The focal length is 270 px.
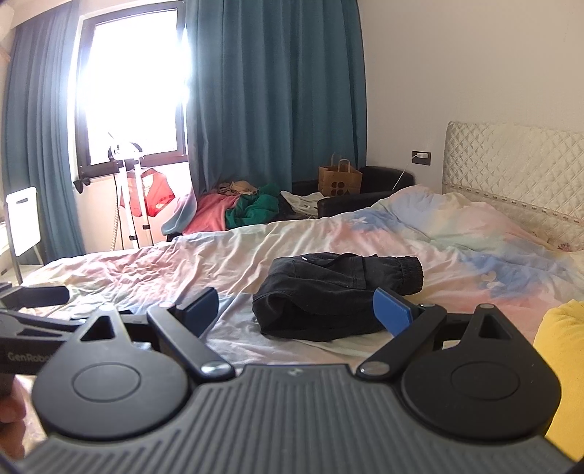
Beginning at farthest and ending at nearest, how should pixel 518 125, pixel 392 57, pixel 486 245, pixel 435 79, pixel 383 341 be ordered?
pixel 392 57 > pixel 435 79 > pixel 518 125 > pixel 486 245 > pixel 383 341

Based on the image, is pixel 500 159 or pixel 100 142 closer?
pixel 500 159

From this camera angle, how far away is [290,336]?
504 millimetres

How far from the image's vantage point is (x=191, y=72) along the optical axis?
1.601 meters

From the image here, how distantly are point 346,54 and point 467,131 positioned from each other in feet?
4.375

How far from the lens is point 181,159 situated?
6.516 feet

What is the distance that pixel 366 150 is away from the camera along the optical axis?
230.7 centimetres

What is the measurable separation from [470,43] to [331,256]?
4.842 feet

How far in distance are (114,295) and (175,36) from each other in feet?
6.975

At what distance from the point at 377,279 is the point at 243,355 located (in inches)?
12.43

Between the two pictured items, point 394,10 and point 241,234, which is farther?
point 394,10

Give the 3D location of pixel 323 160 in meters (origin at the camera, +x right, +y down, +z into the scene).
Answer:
(0.222, -0.546, 2.208)

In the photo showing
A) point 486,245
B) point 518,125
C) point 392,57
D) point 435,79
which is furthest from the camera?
point 392,57

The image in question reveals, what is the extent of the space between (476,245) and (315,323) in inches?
24.77

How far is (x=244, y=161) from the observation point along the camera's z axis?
199.4cm

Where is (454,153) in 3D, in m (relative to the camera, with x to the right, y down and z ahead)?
(0.877, -0.406, 1.298)

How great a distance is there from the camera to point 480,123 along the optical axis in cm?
112.2

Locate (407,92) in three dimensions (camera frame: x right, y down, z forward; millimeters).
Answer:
(792, -966, 1681)

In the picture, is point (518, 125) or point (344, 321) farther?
point (518, 125)

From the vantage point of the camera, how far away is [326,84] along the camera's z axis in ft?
6.656

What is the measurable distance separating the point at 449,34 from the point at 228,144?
1.724 metres

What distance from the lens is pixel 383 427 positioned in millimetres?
38

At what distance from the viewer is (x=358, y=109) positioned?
7.118 ft
